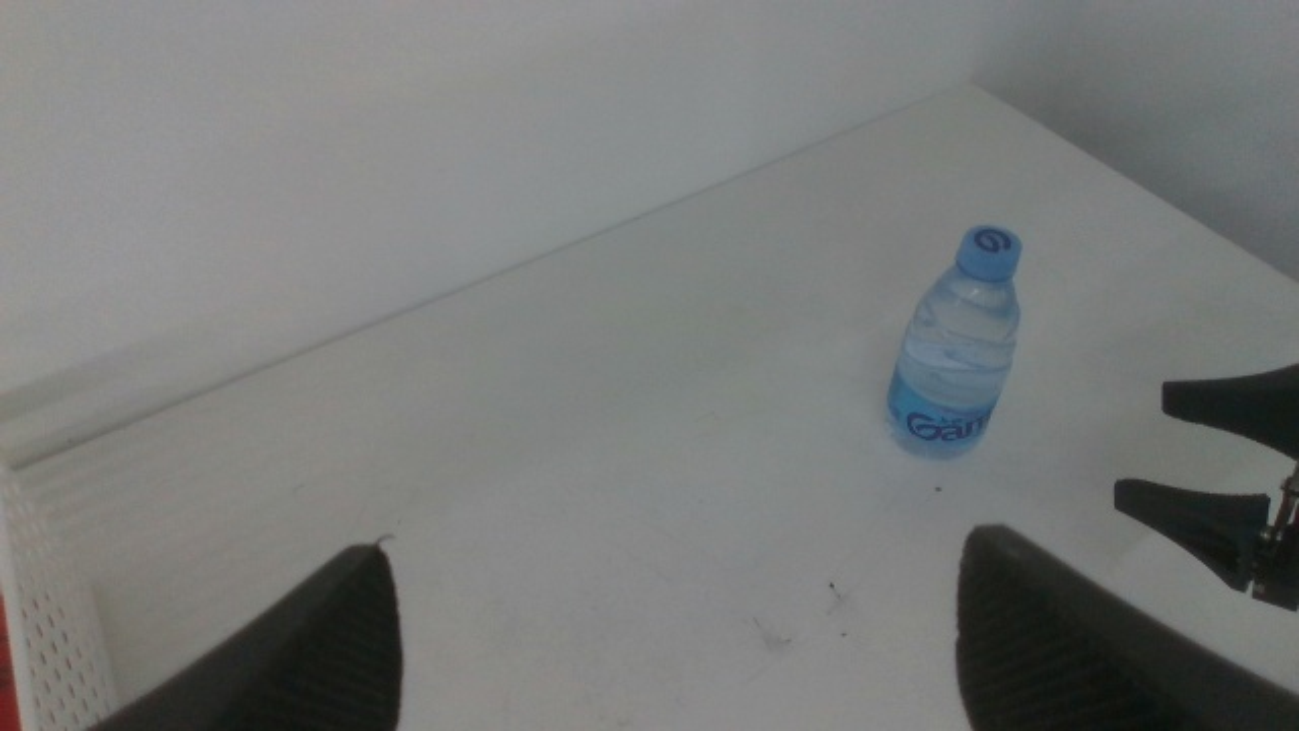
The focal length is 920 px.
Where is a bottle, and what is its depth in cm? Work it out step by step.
Position in the image: (959, 344)
Opposite edges: (910, 325), (1012, 359)
Size in the image = sqrt((1012 - 910)^2 + (359 - 325)^2) = 108 px
Actual size: about 6.0 cm
Distance from the camera = focal length * actual size / size in the image = 920 * 6.0 / 108 = 51.1 cm
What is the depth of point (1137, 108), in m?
0.919
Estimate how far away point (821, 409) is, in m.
0.625
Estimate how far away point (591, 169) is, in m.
0.709
